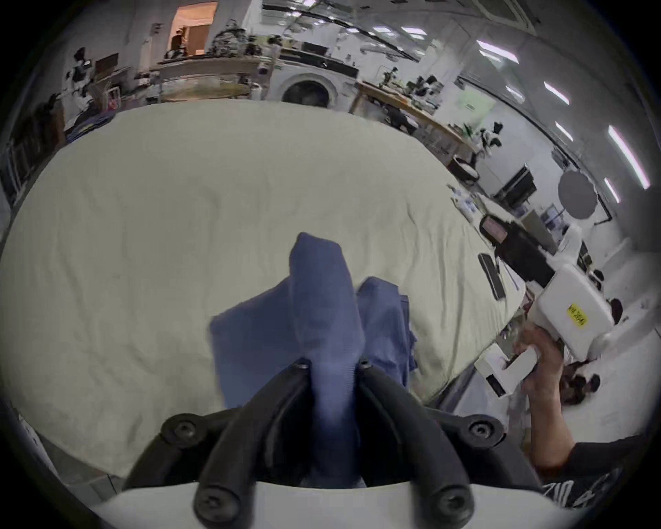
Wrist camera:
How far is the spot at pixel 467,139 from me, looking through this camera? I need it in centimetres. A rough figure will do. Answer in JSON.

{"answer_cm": 291}

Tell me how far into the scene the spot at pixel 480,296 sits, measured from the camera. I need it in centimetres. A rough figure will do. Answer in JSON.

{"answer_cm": 43}

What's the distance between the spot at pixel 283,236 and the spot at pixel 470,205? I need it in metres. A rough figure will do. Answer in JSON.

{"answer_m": 0.85}

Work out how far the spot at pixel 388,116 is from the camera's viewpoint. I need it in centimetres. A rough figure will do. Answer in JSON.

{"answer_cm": 344}

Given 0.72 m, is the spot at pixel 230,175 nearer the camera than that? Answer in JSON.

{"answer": true}

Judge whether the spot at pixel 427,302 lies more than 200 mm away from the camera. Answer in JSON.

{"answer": true}

